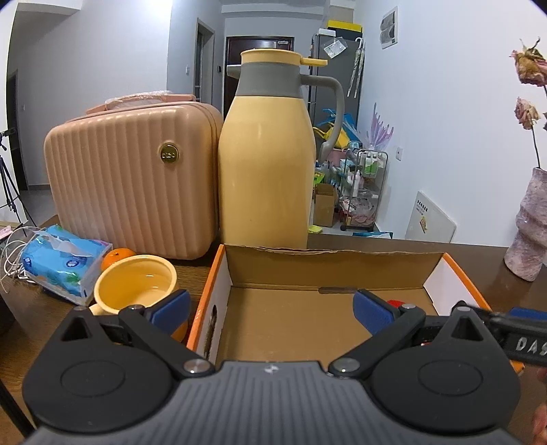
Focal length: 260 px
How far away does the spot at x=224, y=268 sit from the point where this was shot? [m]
approximately 0.307 meters
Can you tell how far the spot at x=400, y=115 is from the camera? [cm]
approximately 151.7 centimeters
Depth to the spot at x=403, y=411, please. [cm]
approximately 3.9 centimeters
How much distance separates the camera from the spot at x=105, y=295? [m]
approximately 0.227 meters
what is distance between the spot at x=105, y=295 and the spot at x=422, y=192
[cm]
approximately 148.4 centimeters
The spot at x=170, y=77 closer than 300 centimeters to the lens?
yes
